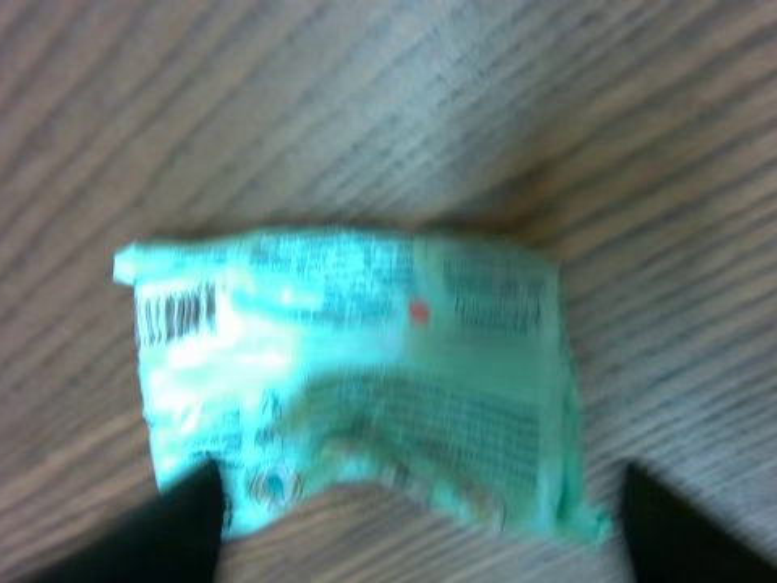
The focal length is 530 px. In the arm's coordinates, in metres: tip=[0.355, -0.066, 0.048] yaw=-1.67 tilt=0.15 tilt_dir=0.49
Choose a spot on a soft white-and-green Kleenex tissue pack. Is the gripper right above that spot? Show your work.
Soft white-and-green Kleenex tissue pack: pixel (355, 350)
Spot straight below the gripper: (449, 383)
Error right in the picture ~ -0.026 m
Error up in the picture ~ 0.005 m
Picture right, in the arm's axes = (cos(yaw), sin(yaw)) = (cos(-1.67), sin(-1.67)) = (-0.099, -0.995)
Picture up, in the arm's axes = (-sin(yaw), cos(yaw)) = (0.995, -0.099)
Move = error right * picture right + error up * picture up = -0.026 * (-0.099, -0.995) + 0.005 * (0.995, -0.099) = (0.008, 0.025) m
Goal = tip + move = (0.355, -0.066) + (0.008, 0.025) = (0.363, -0.041) m
Length of the move = sqrt(0.008**2 + 0.025**2) = 0.026 m
Lined up (within 0.02 m)? 0.026 >= 0.02, so no
